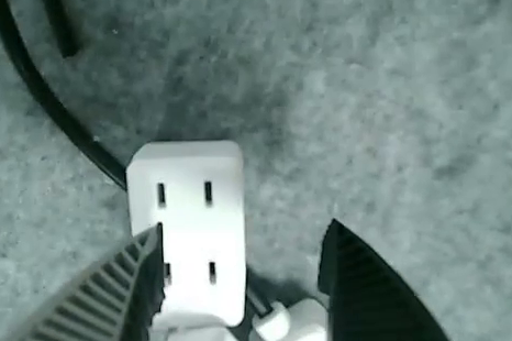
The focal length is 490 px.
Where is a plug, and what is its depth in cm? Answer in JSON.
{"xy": [185, 185], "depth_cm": 13.6}
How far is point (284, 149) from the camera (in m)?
0.15
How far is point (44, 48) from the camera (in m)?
0.14
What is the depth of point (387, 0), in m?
0.13
